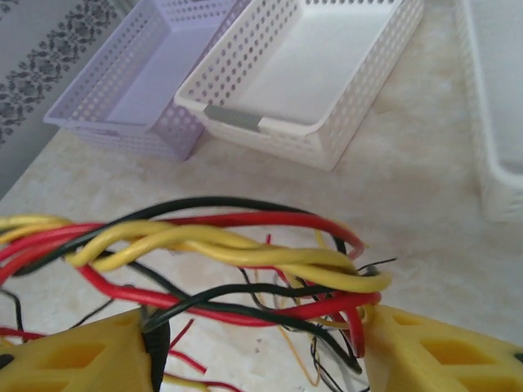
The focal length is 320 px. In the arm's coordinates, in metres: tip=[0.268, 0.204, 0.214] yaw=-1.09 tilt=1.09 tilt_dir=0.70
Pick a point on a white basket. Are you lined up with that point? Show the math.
White basket: pixel (288, 86)
Spot straight below the gripper: (263, 320)
Offset right in the picture ~ -0.036 m (measured in the arm's xy plane; from this camera angle, the point appears right of the landing spot)
Offset up in the picture ~ 0.361 m
Picture right, in the arm's axes = (cos(yaw), sin(yaw)) = (cos(-1.09), sin(-1.09)) = (0.462, -0.887)
Picture up, in the arm's axes = (-sin(yaw), cos(yaw)) = (0.887, 0.462)
Move = offset right * picture right + offset up * picture up = -0.036 * (0.462, -0.887) + 0.361 * (0.887, 0.462) = (0.304, 0.199) m
New position = tip + move = (0.268, 0.204) + (0.304, 0.199) = (0.572, 0.403) m
Distance to move = sqrt(0.304**2 + 0.199**2) = 0.363 m
Lined up (within 0.02 m)? 0.363 >= 0.02, so no
